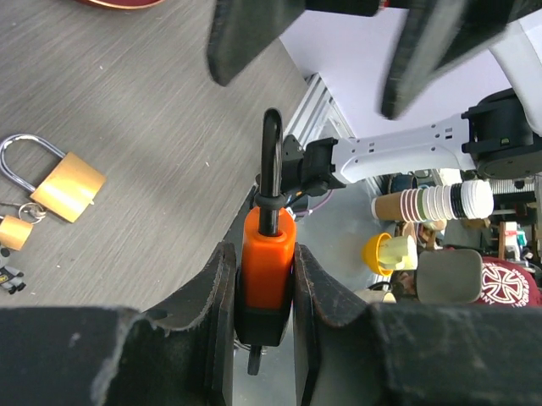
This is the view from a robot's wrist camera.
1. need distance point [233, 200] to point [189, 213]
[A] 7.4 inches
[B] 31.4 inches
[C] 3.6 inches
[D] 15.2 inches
C
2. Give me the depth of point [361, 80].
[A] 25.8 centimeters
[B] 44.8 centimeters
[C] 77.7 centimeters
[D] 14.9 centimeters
C
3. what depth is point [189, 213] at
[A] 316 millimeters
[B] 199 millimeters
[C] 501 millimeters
C
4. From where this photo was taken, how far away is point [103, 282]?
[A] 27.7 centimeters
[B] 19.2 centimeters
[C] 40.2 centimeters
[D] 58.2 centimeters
C
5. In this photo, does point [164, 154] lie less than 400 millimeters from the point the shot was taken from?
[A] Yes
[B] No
B
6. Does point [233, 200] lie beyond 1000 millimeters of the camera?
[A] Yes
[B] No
B
